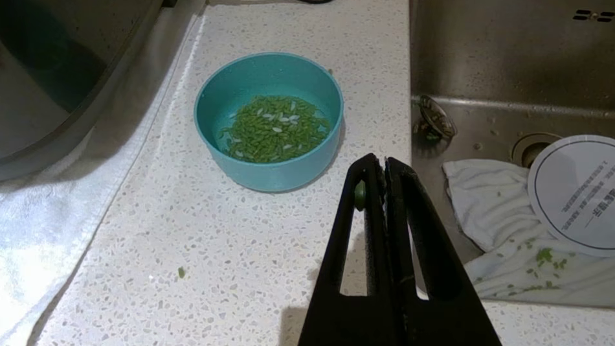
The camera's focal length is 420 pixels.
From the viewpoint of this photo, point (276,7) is 0.468 meters away.
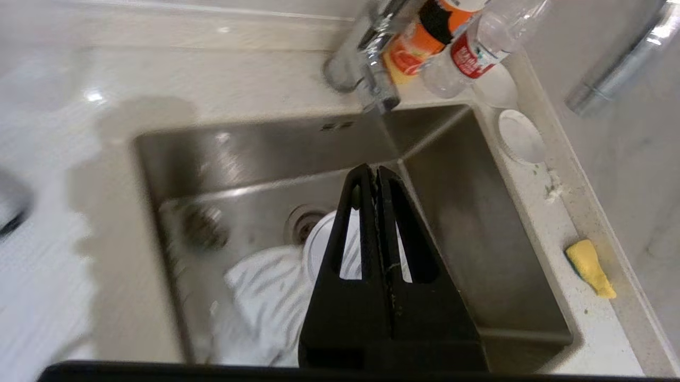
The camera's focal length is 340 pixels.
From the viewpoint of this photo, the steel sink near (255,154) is 0.473 meters away.
